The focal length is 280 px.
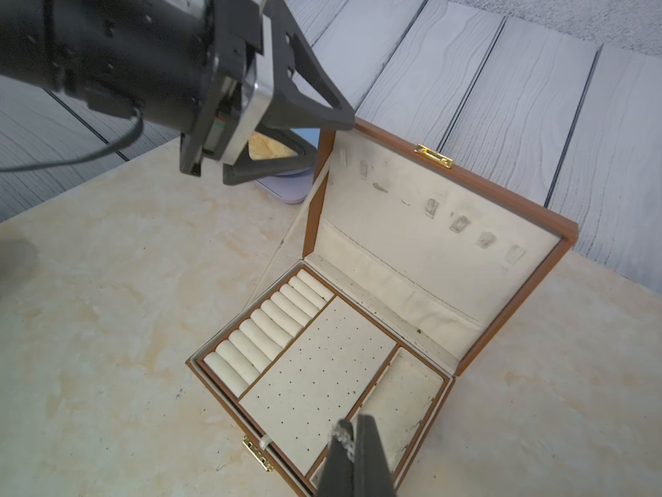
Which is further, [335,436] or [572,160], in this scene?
[572,160]

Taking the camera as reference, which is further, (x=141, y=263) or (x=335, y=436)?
(x=141, y=263)

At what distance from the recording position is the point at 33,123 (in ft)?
1.621

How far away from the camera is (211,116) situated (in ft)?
0.521

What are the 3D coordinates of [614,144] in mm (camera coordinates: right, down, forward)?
(404, -138, 375)

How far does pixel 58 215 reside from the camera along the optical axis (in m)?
0.479

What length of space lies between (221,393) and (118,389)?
0.154 m

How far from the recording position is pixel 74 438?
0.297 meters

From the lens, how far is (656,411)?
0.296 m

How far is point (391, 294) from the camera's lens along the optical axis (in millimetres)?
306

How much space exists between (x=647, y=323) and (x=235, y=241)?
61.8 cm

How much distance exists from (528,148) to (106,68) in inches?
21.00

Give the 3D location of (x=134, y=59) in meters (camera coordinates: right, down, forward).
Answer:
(-0.091, -0.082, 0.142)

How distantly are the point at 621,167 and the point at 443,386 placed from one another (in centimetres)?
40.6

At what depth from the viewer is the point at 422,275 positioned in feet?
0.907

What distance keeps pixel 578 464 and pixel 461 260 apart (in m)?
0.256

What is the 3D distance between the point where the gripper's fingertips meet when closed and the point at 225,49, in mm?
159

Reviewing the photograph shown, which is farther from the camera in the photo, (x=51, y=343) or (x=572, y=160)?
(x=572, y=160)

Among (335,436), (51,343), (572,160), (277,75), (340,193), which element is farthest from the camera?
(572,160)

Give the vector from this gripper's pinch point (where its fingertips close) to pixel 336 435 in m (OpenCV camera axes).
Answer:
(-0.005, -0.003, -0.011)

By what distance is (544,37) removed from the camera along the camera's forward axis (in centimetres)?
38.2

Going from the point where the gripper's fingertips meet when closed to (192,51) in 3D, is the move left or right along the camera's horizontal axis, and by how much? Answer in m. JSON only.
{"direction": "left", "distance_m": 0.075}

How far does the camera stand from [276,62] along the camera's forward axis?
0.151m

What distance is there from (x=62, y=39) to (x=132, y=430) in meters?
0.326

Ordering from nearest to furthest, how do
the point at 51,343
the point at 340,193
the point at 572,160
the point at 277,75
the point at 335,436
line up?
the point at 335,436
the point at 277,75
the point at 340,193
the point at 51,343
the point at 572,160

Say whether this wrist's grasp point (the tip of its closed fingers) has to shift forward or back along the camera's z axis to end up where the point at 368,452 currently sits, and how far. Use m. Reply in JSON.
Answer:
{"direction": "back", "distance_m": 0.021}

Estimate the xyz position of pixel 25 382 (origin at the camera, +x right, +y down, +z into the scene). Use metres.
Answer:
(-0.343, 0.141, 0.330)
